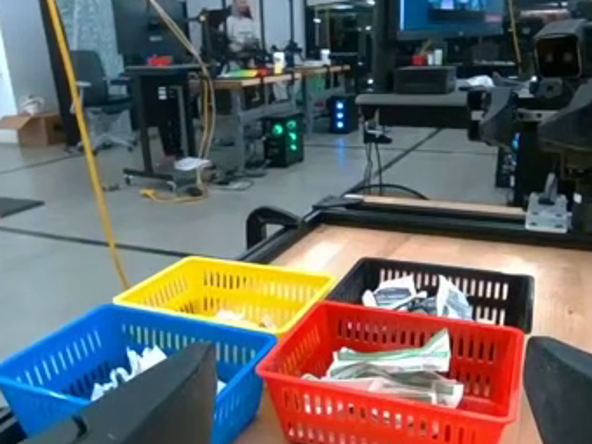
<question>Which of the spot at (269, 322) and the spot at (467, 180) is at the front, depth-wise? Use a full sentence.</question>
<answer>Looking at the spot at (269, 322) and the spot at (467, 180), what sits nearer the lens is the spot at (269, 322).</answer>
<question>Give me the direct distance from the spot at (269, 322) to the spot at (162, 232). Roughly is fine. Use a full sentence.</question>
<answer>The segment joining the spot at (269, 322) and the spot at (162, 232) has a length of 2.5 meters.</answer>
<question>Of the spot at (239, 366) and the spot at (131, 161), which sits deeper in the scene? Use a full sentence.</question>
<answer>Seen from the camera, of the spot at (239, 366) and the spot at (131, 161) the further one is the spot at (131, 161).</answer>
<question>If I'm looking through this camera, how far away is the spot at (162, 232)? Roughly is fine. Use a full sentence.</question>
<answer>The z-distance from the camera to the spot at (162, 232) is 3.0 meters.</answer>
